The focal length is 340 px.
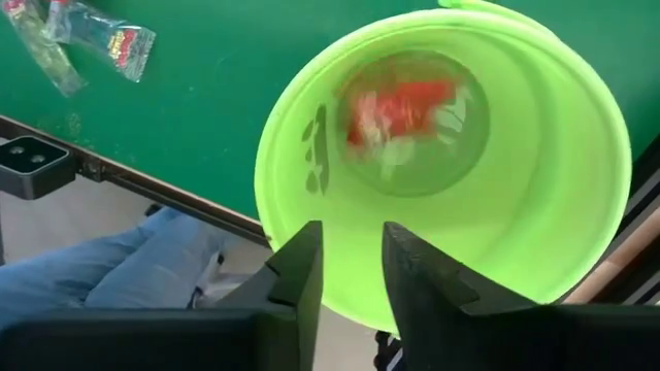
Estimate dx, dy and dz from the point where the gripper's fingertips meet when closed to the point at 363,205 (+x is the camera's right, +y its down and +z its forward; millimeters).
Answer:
(13, -4, 120)

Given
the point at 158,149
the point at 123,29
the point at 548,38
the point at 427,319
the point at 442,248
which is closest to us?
the point at 427,319

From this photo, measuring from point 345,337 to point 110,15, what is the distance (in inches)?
56.55

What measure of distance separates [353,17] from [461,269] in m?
0.189

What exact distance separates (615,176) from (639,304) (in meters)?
0.202

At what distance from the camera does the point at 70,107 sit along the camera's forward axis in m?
0.276

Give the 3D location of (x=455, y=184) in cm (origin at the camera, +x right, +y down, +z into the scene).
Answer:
(8.9, 0.1, 23.6)

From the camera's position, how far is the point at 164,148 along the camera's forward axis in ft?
0.916

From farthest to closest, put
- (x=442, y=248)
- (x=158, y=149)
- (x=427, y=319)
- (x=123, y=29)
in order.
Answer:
(x=158, y=149)
(x=123, y=29)
(x=442, y=248)
(x=427, y=319)

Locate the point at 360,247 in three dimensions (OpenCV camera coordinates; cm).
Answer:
(1.9, 3.8, 20.0)

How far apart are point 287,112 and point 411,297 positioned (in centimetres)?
8.2

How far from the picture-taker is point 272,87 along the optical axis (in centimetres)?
24.2

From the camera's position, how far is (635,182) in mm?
220

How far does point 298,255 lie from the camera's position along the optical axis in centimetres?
8.0

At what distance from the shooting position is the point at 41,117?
0.936ft

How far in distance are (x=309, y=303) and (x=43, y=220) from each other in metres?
1.803

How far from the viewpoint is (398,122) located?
0.228 meters

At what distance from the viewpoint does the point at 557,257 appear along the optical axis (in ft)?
0.489

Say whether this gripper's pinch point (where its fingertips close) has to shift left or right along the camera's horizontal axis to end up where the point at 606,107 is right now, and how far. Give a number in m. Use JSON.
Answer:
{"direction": "right", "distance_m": 0.082}

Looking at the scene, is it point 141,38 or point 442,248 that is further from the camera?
point 141,38

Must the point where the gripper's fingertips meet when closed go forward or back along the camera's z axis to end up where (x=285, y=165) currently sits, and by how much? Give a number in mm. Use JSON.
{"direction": "forward", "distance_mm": 53}

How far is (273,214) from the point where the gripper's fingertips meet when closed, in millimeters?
56

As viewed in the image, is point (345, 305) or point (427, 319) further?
point (345, 305)

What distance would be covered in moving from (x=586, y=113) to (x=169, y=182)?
292mm

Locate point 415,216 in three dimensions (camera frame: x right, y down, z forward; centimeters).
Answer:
(5.9, 2.2, 23.0)

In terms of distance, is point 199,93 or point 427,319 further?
point 199,93

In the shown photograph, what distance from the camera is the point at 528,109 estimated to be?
0.168 meters
